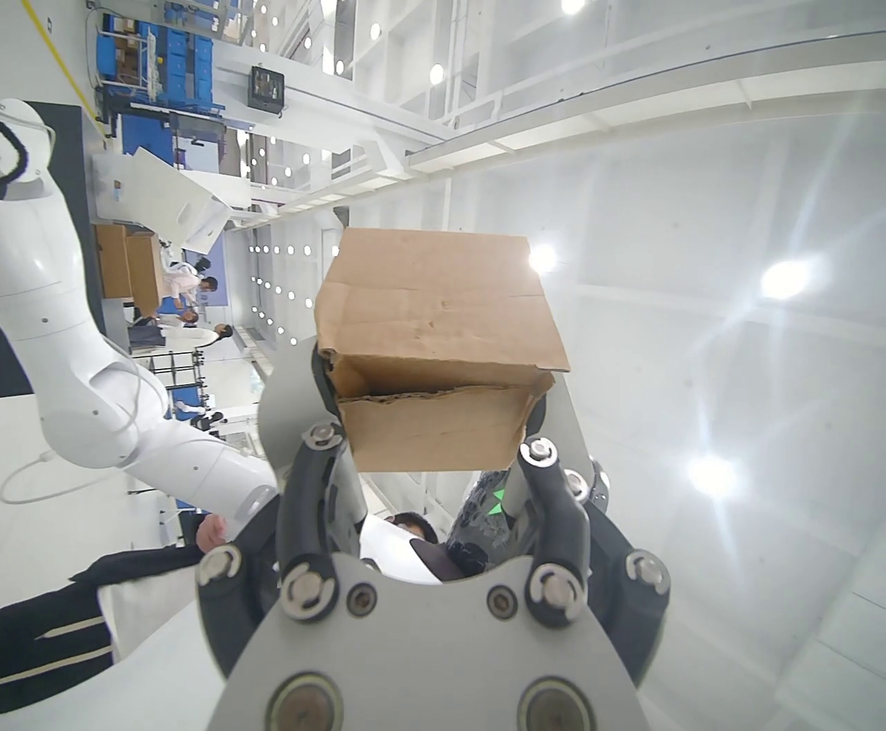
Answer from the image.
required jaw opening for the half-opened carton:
0.075 m
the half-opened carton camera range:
0.103 m
